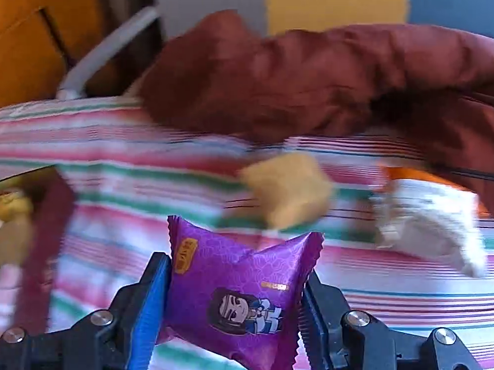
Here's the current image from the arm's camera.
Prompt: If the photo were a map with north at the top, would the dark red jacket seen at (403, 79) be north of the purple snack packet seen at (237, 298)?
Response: yes

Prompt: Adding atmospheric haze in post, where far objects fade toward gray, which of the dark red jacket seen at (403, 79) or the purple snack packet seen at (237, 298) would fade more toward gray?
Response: the dark red jacket

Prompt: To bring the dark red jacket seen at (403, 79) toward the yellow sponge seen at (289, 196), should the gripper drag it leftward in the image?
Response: yes

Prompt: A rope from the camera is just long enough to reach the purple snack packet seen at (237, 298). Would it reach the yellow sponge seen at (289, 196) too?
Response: no

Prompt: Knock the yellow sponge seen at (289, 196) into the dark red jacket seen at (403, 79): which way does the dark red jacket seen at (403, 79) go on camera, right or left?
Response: right

